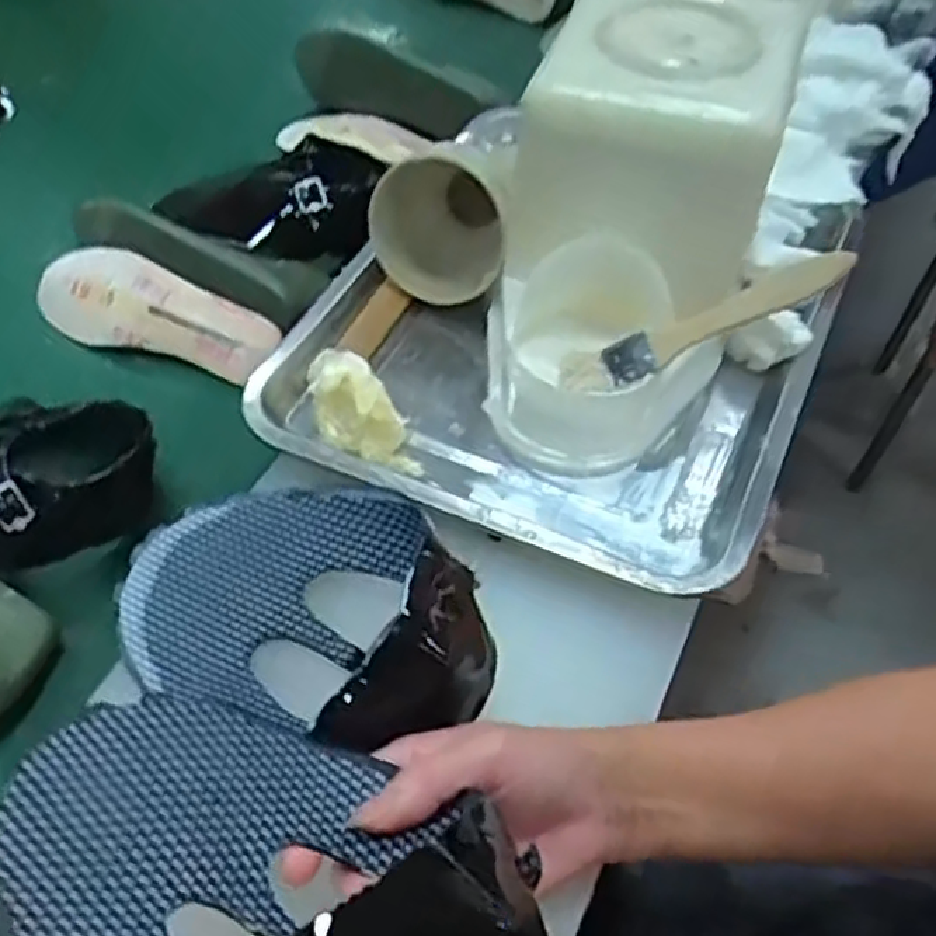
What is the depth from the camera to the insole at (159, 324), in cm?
64.6
